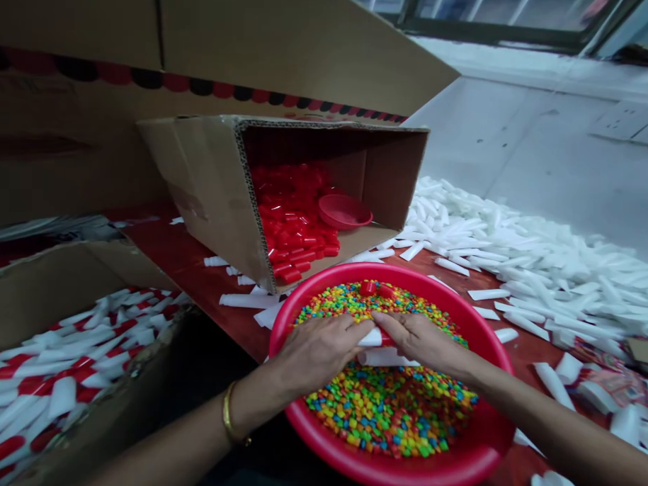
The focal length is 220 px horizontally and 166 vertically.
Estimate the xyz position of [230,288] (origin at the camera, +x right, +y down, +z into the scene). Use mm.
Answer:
(-178, 116, 443)

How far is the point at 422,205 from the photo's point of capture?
75.9 centimetres

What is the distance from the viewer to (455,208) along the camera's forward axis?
0.78 metres

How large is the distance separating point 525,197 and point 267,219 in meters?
0.89

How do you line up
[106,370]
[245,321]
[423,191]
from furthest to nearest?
[423,191] → [106,370] → [245,321]

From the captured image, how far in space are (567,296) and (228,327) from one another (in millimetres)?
825

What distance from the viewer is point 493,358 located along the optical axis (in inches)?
12.36

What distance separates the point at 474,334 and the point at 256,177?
59.2 centimetres

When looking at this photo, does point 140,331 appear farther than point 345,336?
Yes

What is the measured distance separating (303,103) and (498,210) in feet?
2.41

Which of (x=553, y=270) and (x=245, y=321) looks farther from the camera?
(x=553, y=270)

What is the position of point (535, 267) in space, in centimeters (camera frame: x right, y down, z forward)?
(61.1, 9.3, 59.8)

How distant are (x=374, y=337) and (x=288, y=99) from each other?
0.61 meters

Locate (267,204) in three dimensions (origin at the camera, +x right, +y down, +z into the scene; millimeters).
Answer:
(-111, -104, 450)

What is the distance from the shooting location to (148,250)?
0.52m

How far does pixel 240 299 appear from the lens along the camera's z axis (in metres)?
0.42

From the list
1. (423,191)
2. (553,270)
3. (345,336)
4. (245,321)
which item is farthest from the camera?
(423,191)

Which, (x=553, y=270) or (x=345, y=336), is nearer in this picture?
(x=345, y=336)

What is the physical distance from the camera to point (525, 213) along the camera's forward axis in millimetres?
757

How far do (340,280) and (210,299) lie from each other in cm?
24.0

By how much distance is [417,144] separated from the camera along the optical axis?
1.390 ft

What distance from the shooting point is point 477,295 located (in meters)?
0.55

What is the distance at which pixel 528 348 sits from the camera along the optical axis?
45.1cm
